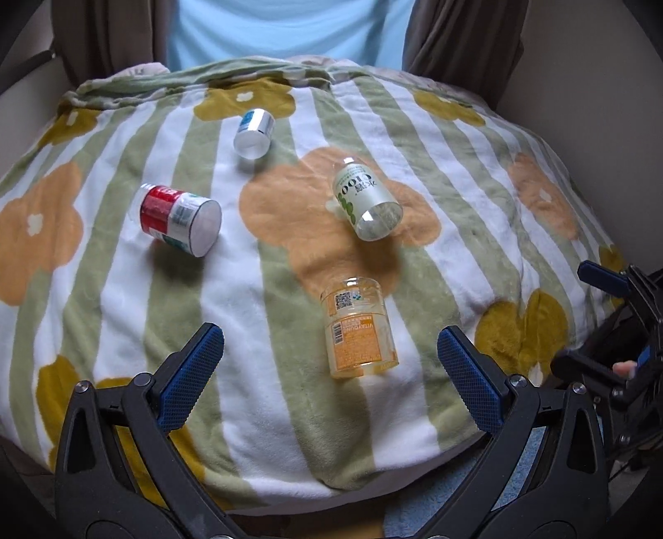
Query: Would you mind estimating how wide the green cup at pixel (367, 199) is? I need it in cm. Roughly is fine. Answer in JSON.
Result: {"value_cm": 6}
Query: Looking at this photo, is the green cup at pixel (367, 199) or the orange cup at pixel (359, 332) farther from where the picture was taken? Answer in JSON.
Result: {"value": "green cup"}
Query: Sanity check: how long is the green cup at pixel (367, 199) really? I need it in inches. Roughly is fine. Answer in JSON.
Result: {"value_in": 4}
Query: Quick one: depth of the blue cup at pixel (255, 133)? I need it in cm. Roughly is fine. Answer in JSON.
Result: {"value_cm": 36}
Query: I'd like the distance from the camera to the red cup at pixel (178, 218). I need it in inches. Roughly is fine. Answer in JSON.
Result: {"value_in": 9}
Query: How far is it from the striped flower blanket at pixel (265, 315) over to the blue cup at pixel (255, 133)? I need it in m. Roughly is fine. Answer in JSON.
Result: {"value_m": 0.28}
